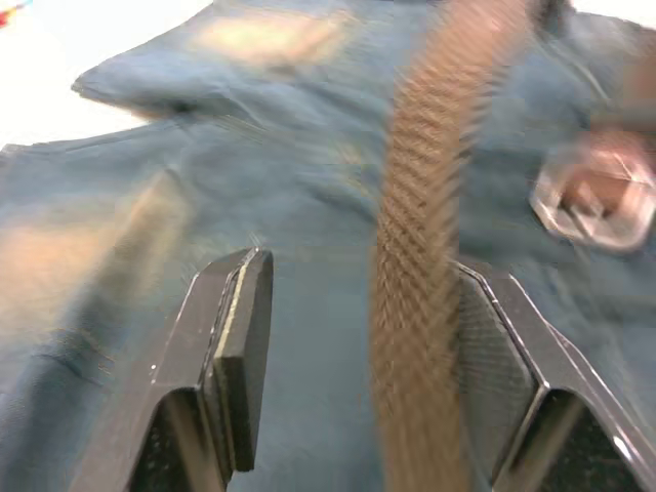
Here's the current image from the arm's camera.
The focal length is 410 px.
- Depth reading at pixel (312,258)? (Unit: inches) Round it. Leave out the unit.
= 9
- nearer the camera? pixel (616,324) or pixel (156,179)
= pixel (616,324)
- i need the depth for pixel (142,251)
(Unit: inches) Round it. Leave out the unit.
= 10
- how far is it pixel (156,179) to pixel (304,133)
(Unit: inches) Round it. Leave out the unit.
= 4
- How far does the camera sit from pixel (304,133)? (Unit: inches) Round it. Leave out the unit.
= 12
- So how far away from us is pixel (232,125) in this picture? (Unit: inches) Round it. Leave out the unit.
= 12
